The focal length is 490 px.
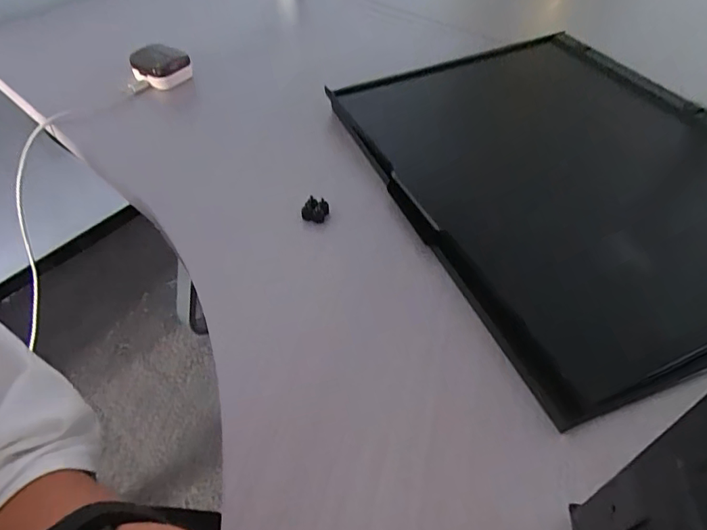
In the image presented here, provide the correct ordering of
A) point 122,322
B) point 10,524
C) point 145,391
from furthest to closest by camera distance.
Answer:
point 122,322 > point 145,391 > point 10,524

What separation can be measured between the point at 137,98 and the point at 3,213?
2.320 ft

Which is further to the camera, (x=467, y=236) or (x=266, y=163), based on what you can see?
(x=266, y=163)

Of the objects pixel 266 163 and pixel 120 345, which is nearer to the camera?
pixel 266 163

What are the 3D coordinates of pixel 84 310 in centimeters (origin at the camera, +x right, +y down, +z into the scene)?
(-83.7, 14.2, 148.6)

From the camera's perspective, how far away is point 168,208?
30.21 inches

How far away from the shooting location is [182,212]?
762 millimetres

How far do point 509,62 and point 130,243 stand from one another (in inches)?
46.48

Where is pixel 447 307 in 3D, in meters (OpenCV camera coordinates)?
(0.065, 0.030, 0.348)

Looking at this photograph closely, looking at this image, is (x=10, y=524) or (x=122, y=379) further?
(x=122, y=379)

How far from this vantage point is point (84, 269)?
4.691 ft

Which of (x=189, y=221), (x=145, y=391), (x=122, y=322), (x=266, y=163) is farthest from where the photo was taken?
(x=122, y=322)

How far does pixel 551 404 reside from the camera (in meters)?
0.294

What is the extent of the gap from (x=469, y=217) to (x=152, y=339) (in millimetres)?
935

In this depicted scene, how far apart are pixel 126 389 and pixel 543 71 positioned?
3.416 ft

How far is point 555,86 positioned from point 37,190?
1289 mm

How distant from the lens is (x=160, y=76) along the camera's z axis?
54.4 centimetres

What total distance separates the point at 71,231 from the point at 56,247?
0.261 feet

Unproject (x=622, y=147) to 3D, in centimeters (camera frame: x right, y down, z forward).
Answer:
(28.2, -12.5, 53.3)

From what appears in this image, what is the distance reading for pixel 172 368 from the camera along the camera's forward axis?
1.137 m

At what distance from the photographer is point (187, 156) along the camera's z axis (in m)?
0.665

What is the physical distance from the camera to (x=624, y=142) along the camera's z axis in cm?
53.4

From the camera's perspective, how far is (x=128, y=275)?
4.765ft
